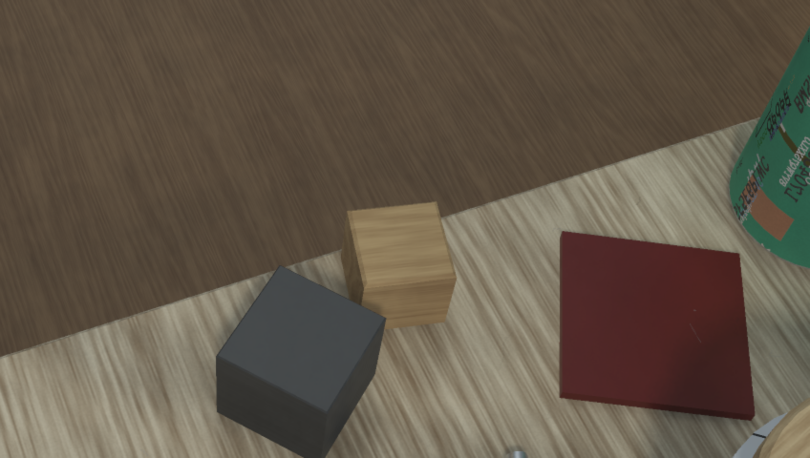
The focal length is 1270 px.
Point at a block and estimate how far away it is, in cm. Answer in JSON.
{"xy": [399, 263], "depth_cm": 44.3}
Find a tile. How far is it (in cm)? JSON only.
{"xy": [653, 326], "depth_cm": 47.4}
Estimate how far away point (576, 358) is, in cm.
46.3
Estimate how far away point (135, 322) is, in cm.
45.5
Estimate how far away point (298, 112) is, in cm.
164.1
